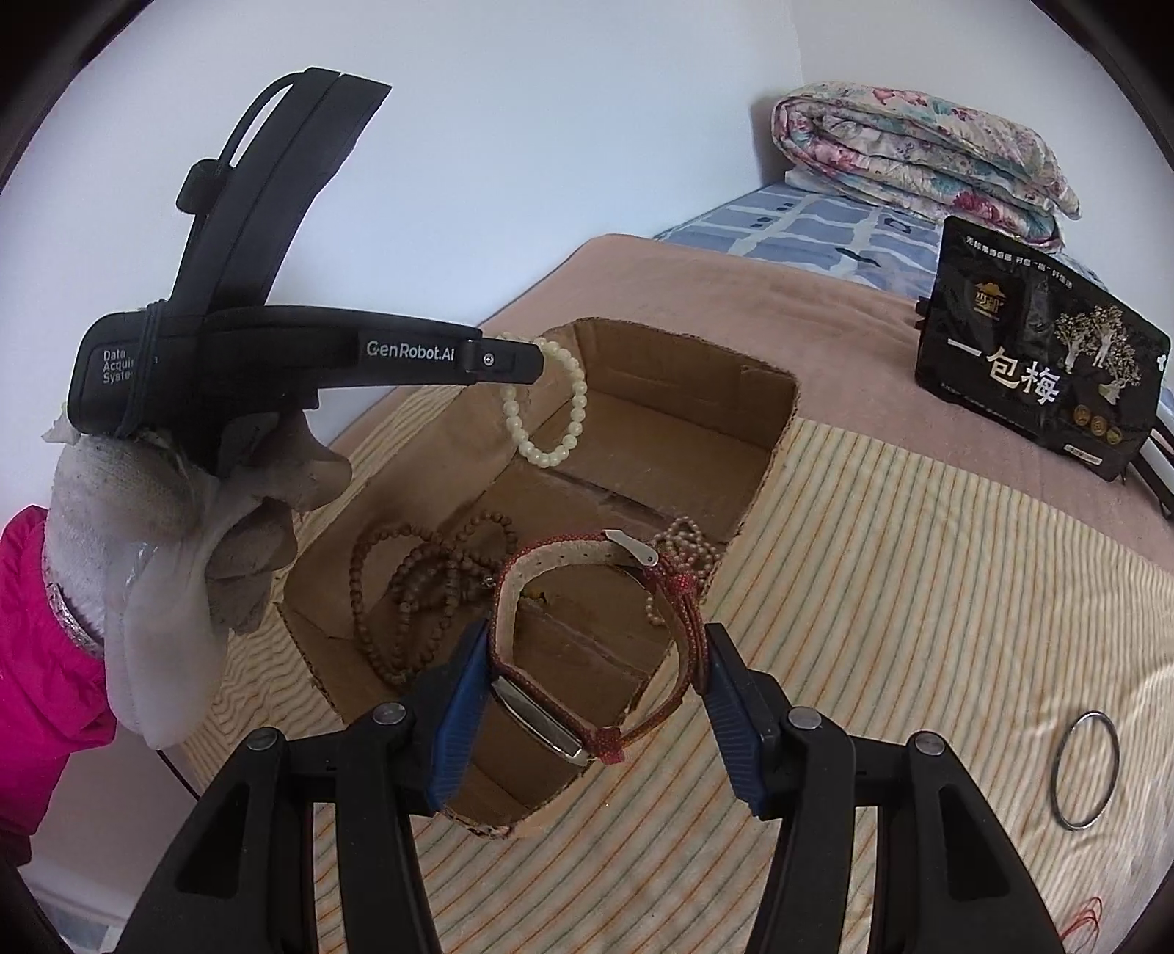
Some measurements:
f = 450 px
> Determine the physical width of the looped red watch.
approximately 5.2 centimetres
> Please report the distance between the lens and the striped cloth at pixel (907,594).
approximately 19.2 centimetres
> Okay, the looped red watch versus the cardboard box: which one's closer to the camera?
the looped red watch
